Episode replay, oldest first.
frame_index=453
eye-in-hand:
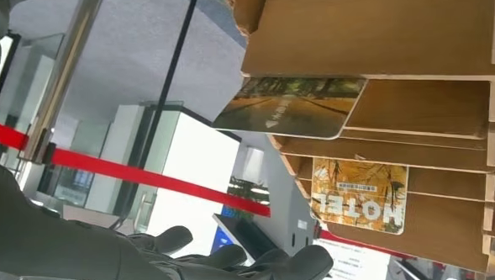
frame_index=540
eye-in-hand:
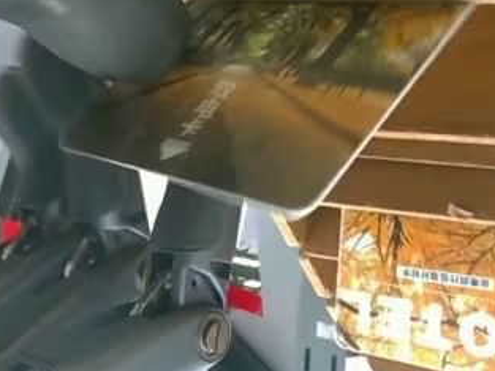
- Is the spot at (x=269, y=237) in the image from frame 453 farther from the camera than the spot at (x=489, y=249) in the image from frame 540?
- yes
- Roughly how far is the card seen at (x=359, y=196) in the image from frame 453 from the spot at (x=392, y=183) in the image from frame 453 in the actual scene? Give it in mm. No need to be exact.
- approx. 18 millimeters
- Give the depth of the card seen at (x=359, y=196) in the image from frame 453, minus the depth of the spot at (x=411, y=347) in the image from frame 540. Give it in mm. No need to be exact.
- 25 millimeters
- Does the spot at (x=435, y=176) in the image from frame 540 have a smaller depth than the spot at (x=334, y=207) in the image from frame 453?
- yes
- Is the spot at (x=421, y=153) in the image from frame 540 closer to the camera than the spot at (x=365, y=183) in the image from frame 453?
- yes
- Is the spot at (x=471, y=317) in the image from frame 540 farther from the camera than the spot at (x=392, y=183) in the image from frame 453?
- no
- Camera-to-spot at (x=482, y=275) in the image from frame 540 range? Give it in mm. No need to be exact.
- approx. 150 millimeters
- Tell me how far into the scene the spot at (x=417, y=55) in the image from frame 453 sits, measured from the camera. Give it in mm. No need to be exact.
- approx. 120 millimeters
